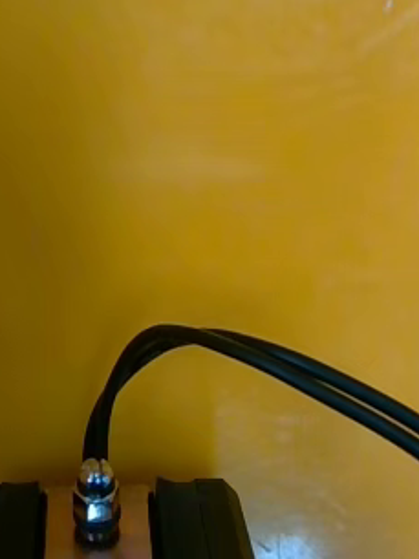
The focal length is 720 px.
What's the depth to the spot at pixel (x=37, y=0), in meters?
Approximately 0.077m.

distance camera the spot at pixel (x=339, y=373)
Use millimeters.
Approximately 107mm.

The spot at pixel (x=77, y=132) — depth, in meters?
Approximately 0.085m.

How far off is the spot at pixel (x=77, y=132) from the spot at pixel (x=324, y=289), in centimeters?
Approximately 4.0cm.

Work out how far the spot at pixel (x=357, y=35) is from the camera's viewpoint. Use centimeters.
Approximately 8.7cm.

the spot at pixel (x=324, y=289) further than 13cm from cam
No.

